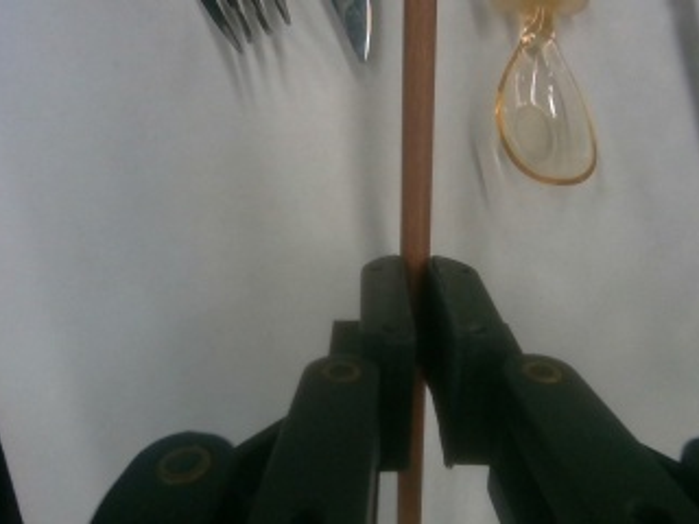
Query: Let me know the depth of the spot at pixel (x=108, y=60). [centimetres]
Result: 13.7 centimetres.
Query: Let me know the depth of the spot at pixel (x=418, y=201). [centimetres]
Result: 8.9 centimetres.
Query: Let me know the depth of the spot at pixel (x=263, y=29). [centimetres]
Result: 13.5 centimetres.
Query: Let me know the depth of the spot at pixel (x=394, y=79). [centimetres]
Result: 13.5 centimetres.
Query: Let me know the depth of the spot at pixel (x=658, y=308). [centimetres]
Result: 13.4 centimetres.
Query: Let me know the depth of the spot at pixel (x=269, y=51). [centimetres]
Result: 13.5 centimetres.
